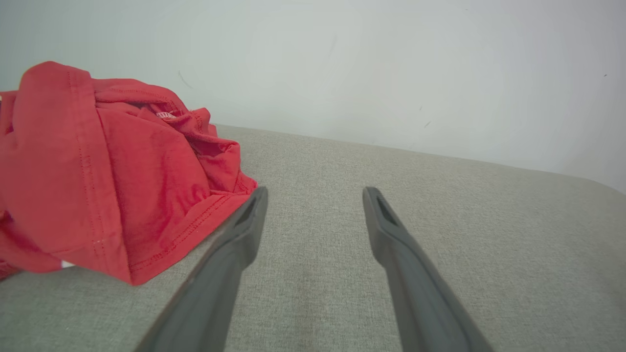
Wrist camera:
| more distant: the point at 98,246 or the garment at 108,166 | the garment at 108,166 |
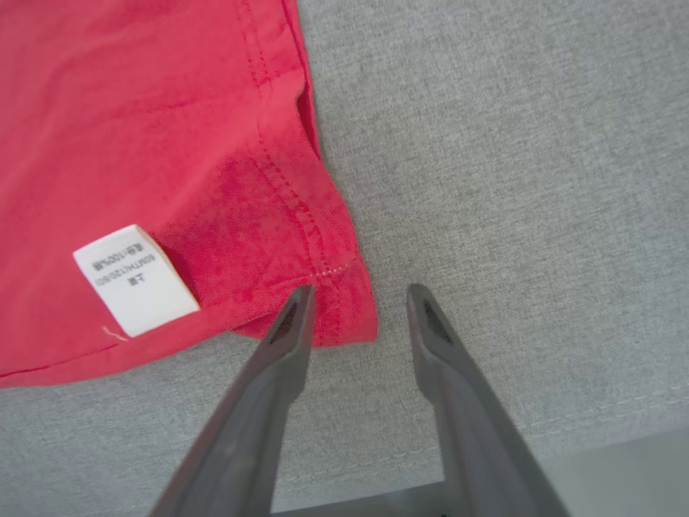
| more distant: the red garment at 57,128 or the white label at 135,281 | the red garment |
